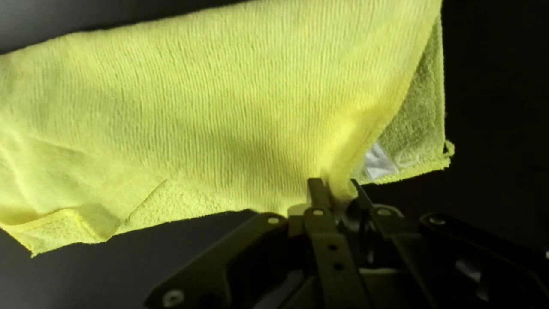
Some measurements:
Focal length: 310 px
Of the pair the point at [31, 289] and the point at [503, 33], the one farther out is the point at [31, 289].
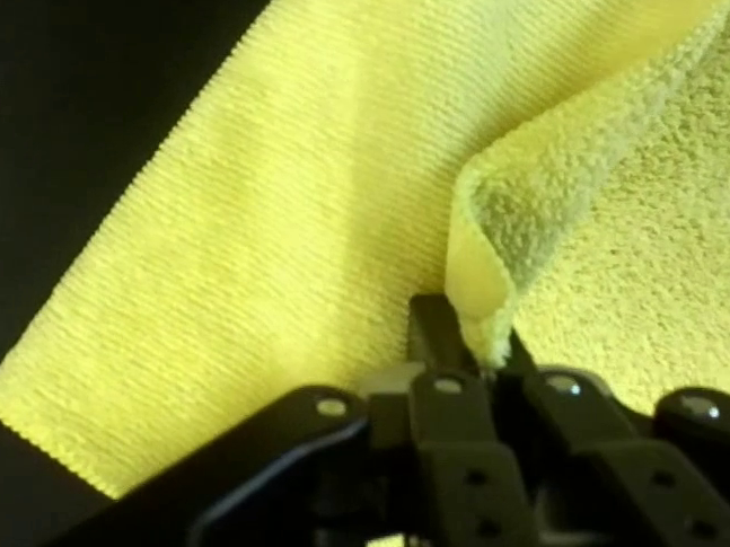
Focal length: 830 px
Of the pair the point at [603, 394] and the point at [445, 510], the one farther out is the point at [603, 394].
